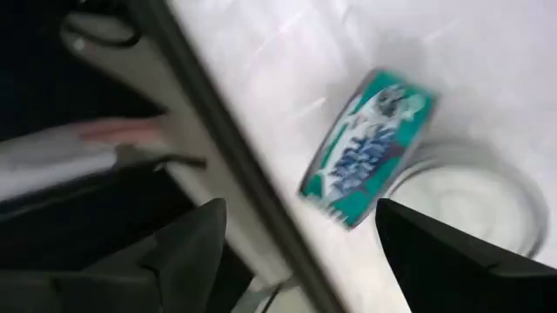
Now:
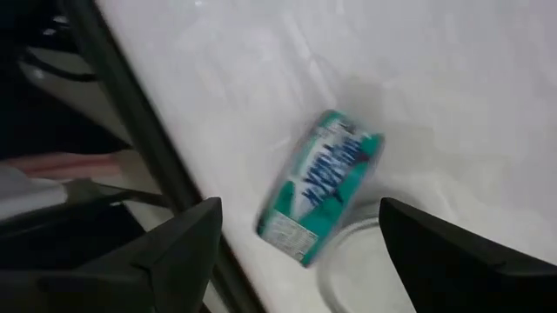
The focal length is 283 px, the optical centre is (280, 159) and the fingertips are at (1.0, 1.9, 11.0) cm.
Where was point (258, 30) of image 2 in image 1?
out of view
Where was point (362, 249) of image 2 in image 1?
[429, 188]
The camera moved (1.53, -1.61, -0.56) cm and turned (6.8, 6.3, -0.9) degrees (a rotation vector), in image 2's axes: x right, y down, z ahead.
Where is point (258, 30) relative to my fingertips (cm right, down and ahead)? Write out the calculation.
In image 1: out of view, so can't triangulate
Depth ≈ 19.7 cm
Right of the camera = (x − centre x) × depth / focal length = (258 − 280) × 19.7 / 283 = -1.5 cm
Down from the camera = (y − centre y) × depth / focal length = (30 − 159) × 19.7 / 283 = -9.0 cm
From the fingertips = (right, down, depth) − fingertips = (-1.5, -9.0, 19.7) − (1.0, 1.9, 11.0) = (-2.5, -10.9, 8.7) cm
Between the fingers? no
